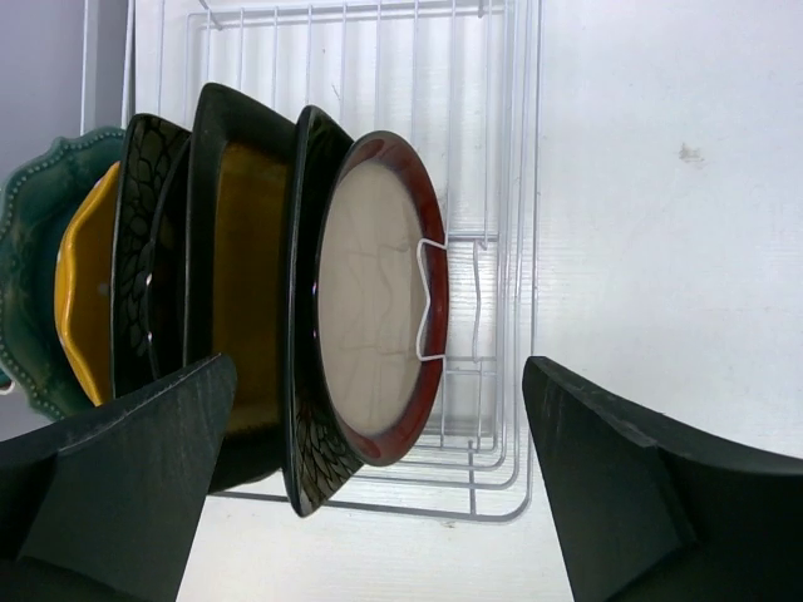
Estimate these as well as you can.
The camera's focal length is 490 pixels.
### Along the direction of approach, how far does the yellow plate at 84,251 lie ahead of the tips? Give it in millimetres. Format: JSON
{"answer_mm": 99}

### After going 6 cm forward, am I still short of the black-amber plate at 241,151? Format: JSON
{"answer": true}

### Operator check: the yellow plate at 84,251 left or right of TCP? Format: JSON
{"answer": "left"}

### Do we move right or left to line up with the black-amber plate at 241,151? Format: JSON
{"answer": "left"}

